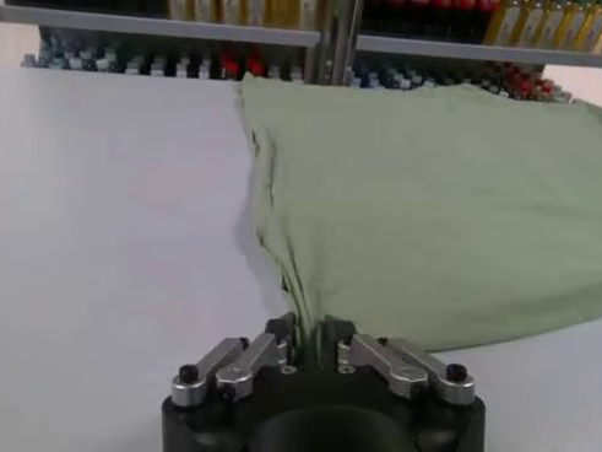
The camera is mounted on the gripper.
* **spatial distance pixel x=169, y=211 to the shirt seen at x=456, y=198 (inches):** 10
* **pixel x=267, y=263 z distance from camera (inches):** 11
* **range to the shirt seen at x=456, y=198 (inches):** 15
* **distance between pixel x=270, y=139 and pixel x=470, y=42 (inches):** 44
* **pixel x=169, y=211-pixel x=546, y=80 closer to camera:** pixel x=169, y=211
